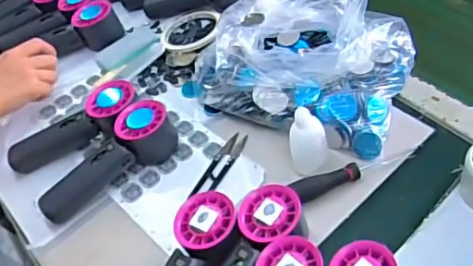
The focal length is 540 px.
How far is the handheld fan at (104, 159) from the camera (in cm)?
59.4
